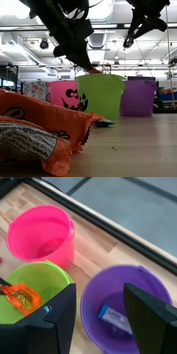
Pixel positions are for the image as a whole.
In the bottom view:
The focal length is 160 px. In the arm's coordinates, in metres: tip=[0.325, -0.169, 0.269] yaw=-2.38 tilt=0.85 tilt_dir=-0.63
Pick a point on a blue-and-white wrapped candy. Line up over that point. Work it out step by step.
Blue-and-white wrapped candy: at (113, 315)
Going straight down, the gripper lands at: (117, 328)
Gap right in the image ≈ -0.005 m
Gap up in the image ≈ 0.025 m
Image right, in the arm's axes = (cos(yaw), sin(yaw)) = (cos(-2.38), sin(-2.38)) = (-0.724, -0.690)
Image up, in the arm's axes = (-sin(yaw), cos(yaw)) = (0.690, -0.724)
Move = gap right × image right + gap up × image up = -0.005 × (-0.724, -0.690) + 0.025 × (0.690, -0.724) = (0.021, -0.015) m
Target = tip + move = (0.325, -0.169) + (0.021, -0.015) = (0.346, -0.184) m
Distance to move = √(0.021² + (-0.015)²) = 0.026 m
Already lined up (within 0.02 m)? 0.026 ≥ 0.02, so no
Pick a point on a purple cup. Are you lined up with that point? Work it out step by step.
Purple cup: at (111, 282)
Going straight down, the gripper lands at: (117, 328)
Gap right in the image ≈ -0.003 m
Gap up in the image ≈ 0.086 m
Image right, in the arm's axes = (cos(yaw), sin(yaw)) = (cos(-2.38), sin(-2.38)) = (-0.724, -0.690)
Image up, in the arm's axes = (-sin(yaw), cos(yaw)) = (0.690, -0.724)
Move = gap right × image right + gap up × image up = -0.003 × (-0.724, -0.690) + 0.086 × (0.690, -0.724) = (0.062, -0.060) m
Target = tip + move = (0.325, -0.169) + (0.062, -0.060) = (0.387, -0.229) m
Distance to move = √(0.062² + (-0.060)²) = 0.086 m
Lined up (within 0.02 m)? 0.086 ≥ 0.02, so no
